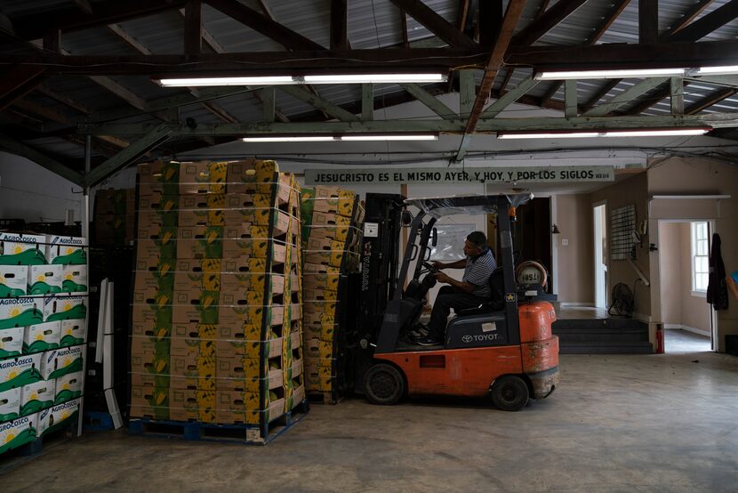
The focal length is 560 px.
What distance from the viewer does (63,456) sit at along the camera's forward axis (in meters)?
5.21

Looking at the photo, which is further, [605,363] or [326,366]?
[605,363]

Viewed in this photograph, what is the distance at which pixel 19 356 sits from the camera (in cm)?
505

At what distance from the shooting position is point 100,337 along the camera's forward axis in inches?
238

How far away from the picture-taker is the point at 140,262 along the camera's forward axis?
233 inches

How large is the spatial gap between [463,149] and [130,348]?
25.8 feet

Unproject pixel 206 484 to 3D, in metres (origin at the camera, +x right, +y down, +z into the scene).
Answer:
(-1.30, 1.90, 4.50)

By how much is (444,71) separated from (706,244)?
37.4 feet

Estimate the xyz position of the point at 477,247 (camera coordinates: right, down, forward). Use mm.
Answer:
(1372, 17, 7094)

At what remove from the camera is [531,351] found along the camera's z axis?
22.1ft

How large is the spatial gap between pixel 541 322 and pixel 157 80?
510 centimetres

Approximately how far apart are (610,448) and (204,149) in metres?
10.7

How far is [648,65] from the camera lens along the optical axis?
5297 millimetres

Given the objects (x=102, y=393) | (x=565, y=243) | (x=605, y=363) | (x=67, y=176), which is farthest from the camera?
(x=565, y=243)

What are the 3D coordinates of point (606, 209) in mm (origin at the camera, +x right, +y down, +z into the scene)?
(6089, -945, 14414)

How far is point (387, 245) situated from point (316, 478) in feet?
12.3

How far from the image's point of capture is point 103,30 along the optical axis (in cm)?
710

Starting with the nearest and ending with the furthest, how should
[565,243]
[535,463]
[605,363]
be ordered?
[535,463] < [605,363] < [565,243]

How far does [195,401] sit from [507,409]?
371cm

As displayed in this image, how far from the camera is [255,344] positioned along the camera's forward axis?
5570 mm

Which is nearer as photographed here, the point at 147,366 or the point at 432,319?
the point at 147,366

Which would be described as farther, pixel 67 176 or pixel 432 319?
pixel 67 176

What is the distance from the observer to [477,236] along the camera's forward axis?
279 inches
